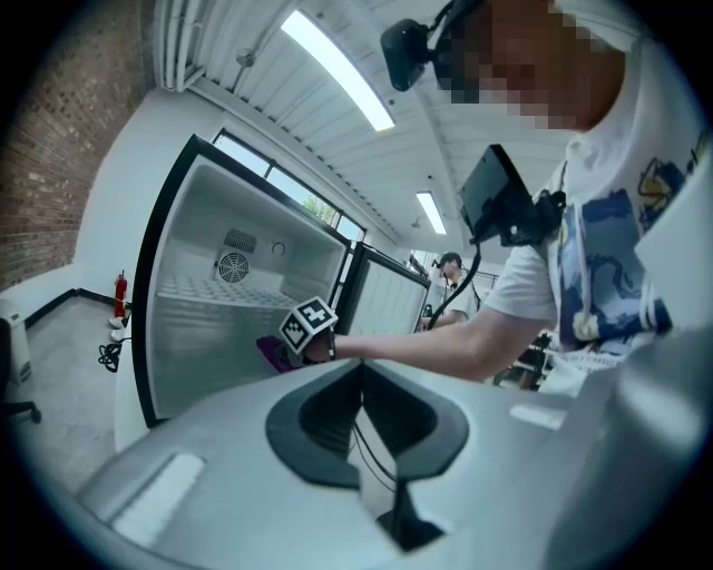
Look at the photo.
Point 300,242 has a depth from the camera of 0.480 m.
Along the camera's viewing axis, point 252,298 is 0.326 m out.
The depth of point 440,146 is 1.355 m.
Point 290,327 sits 0.285 m from the camera.
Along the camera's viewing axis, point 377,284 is 0.483 m out.
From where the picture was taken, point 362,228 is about 4.078 m away.
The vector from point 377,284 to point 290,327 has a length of 0.275 m.
